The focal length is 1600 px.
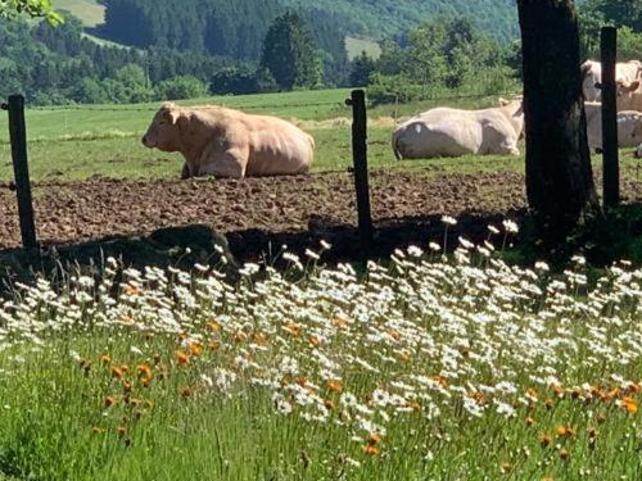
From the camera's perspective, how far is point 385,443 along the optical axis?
27.5ft

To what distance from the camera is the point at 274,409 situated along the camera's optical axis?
360 inches

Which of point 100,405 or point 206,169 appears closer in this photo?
point 100,405

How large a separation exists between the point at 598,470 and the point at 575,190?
12914 millimetres

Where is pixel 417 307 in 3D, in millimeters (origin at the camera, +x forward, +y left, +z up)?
(11579, -700, -481)

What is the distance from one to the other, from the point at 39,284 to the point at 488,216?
424 inches

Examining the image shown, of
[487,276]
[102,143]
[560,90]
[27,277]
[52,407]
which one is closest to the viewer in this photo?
[52,407]

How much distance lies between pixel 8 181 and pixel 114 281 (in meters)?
21.7

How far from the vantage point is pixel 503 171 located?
111ft

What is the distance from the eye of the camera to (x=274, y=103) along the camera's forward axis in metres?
78.0

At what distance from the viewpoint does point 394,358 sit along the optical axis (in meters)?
10.1

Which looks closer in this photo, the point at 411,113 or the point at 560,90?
the point at 560,90

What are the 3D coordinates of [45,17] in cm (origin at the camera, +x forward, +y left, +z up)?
(1807, 311, 253)

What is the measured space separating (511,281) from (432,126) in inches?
1106

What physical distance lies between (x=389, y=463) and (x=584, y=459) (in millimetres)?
1003

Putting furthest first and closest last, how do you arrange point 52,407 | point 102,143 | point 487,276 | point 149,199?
point 102,143 → point 149,199 → point 487,276 → point 52,407

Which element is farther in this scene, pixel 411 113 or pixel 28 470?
pixel 411 113

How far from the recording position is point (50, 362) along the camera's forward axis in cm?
1145

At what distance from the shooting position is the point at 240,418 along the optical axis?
29.1 ft

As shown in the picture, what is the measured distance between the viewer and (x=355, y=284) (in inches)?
493

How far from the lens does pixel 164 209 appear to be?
2747 cm

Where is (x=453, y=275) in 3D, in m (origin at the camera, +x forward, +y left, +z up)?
(14.05, -1.17, -0.30)

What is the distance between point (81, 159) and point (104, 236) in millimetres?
20629
